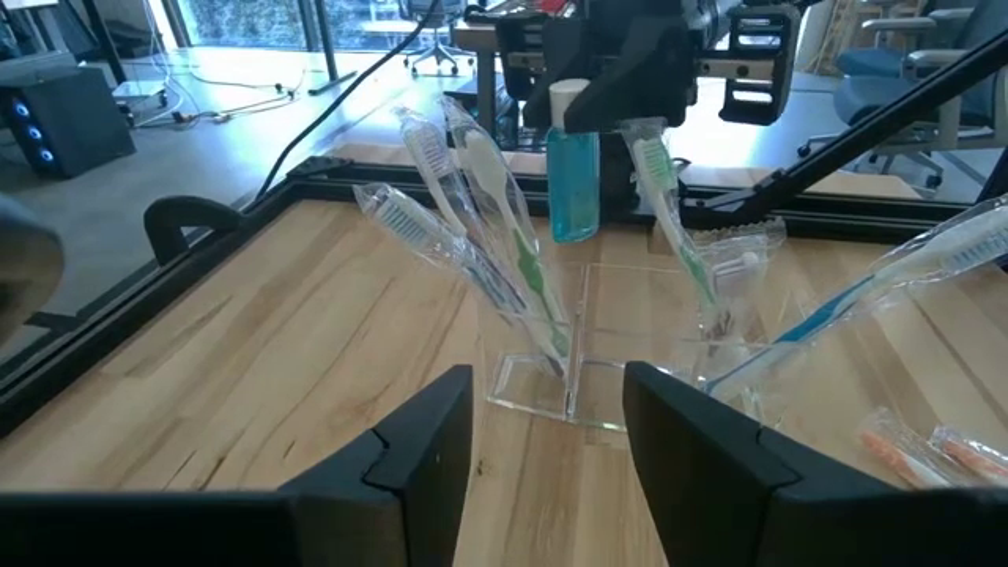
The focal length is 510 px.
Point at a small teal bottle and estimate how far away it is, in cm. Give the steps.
Location: (572, 148)
Endpoints: (547, 160), (597, 160)
Apparent size = 597 - 547 = 50 px
Actual size ~ 2.8 cm
Depth = focal length * actual size / apparent size = 510 * 2.8 / 50 = 28.6 cm
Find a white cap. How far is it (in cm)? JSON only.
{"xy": [564, 88], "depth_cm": 26.4}
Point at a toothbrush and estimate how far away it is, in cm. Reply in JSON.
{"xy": [967, 243], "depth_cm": 21.8}
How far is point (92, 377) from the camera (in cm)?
36.1
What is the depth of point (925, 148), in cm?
189.8
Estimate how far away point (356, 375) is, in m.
0.36
